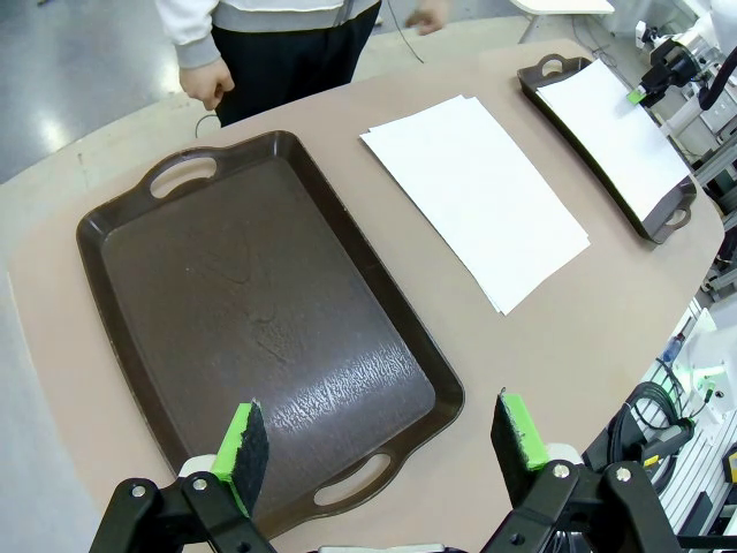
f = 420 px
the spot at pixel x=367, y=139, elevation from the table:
0.0 centimeters
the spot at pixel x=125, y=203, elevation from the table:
2.0 centimeters
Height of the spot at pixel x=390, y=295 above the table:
2.1 centimeters
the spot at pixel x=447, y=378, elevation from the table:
2.4 centimeters
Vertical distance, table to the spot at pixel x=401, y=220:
0.0 centimeters
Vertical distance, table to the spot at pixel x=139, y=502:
32.1 centimeters
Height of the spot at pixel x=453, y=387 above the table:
2.5 centimeters
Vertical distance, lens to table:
42.1 centimeters
